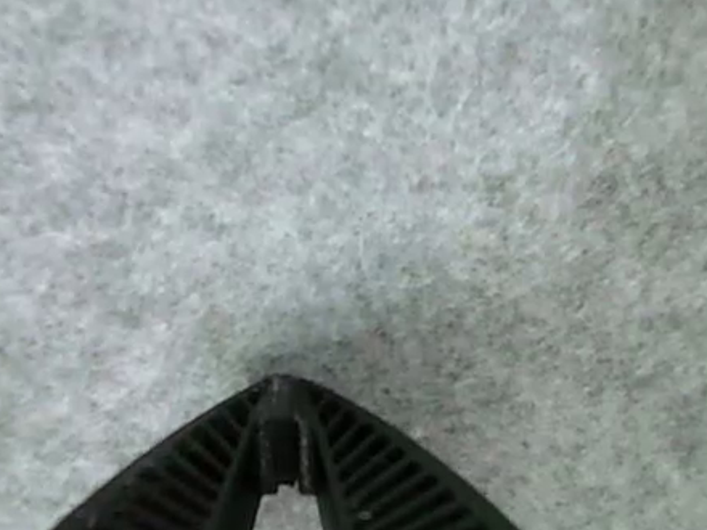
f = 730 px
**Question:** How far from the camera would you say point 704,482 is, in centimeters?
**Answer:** ~13.4 centimeters

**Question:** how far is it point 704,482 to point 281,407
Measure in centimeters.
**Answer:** ~7.9 centimeters

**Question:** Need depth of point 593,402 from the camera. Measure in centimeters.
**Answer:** ~12.6 centimeters

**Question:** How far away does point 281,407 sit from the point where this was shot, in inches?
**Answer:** ~4.4 inches

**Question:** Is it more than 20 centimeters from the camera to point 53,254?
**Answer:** nope

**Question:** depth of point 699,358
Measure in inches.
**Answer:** ~5.0 inches

